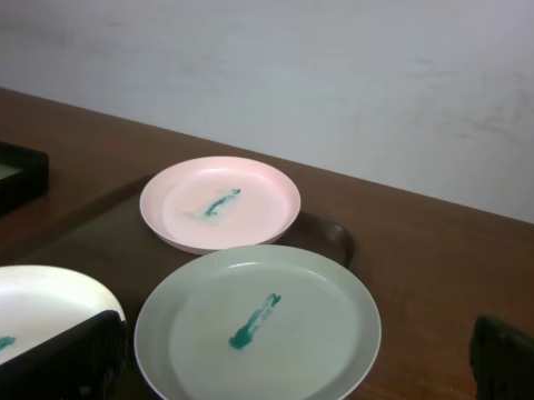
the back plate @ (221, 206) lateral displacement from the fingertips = left: 0.095 m
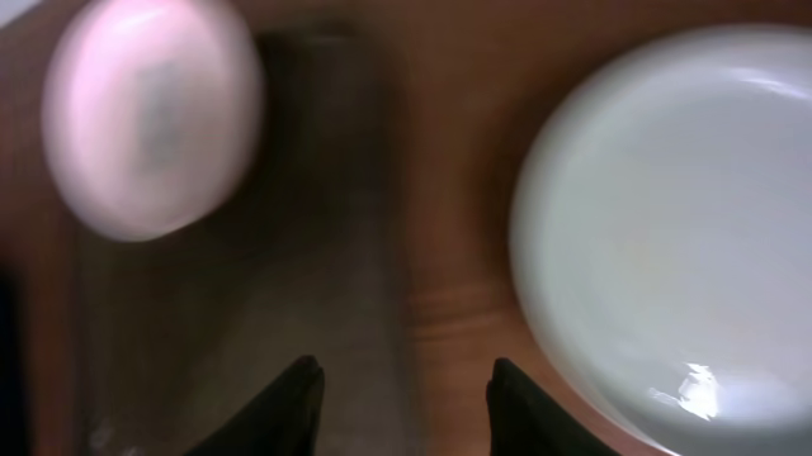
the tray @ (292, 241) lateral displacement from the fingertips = left: 0.078 m
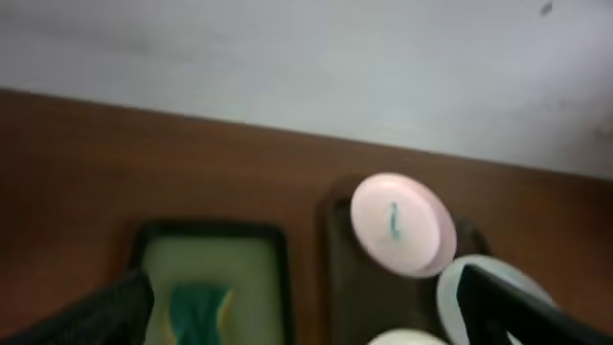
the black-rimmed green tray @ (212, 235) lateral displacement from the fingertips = left: 0.133 m
